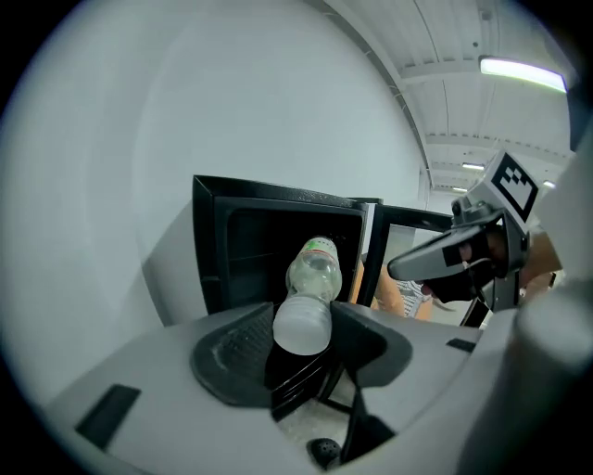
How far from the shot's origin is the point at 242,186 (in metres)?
0.146

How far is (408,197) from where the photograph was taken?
1.999 meters

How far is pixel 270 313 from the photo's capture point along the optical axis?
0.088 m

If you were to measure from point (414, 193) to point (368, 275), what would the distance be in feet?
10.478

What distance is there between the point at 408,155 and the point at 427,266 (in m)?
2.683

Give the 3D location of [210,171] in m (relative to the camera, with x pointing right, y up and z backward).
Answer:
(-0.285, 0.207, -0.383)

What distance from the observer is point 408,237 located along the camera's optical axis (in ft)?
0.986

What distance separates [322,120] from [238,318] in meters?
0.861

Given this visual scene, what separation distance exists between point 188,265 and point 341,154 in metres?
0.928

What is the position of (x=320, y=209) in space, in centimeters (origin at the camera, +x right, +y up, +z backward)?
(3.5, 4.4, -23.3)

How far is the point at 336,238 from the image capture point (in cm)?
36.9

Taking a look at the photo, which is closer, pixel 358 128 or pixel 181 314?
pixel 181 314

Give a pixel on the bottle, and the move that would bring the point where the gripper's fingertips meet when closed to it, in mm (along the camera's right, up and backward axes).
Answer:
[302, 323], offset (-6, -6, 26)

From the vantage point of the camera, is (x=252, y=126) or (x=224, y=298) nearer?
(x=224, y=298)

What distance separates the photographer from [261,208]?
167 mm

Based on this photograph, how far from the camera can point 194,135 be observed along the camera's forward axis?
0.318 meters

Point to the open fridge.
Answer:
(250, 260)

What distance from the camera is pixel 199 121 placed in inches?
12.26

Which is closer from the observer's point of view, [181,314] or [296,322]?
[296,322]
